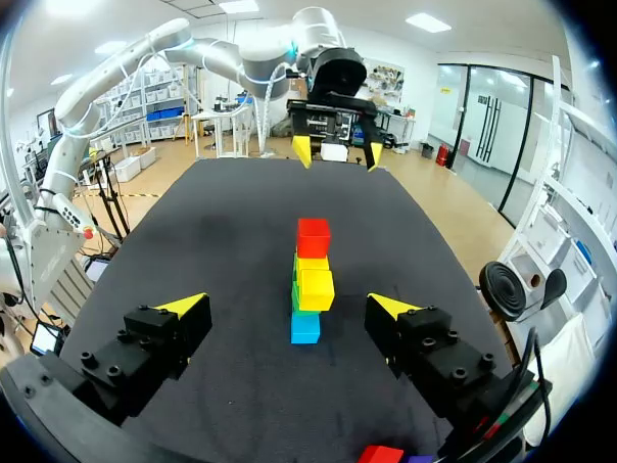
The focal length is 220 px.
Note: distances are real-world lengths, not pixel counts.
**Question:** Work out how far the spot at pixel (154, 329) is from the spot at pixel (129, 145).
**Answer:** About 538 cm.

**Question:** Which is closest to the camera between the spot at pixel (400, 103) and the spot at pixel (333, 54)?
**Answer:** The spot at pixel (333, 54).

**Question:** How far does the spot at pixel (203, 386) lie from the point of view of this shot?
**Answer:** About 17 cm.

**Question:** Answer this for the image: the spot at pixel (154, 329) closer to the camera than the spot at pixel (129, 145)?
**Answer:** Yes.

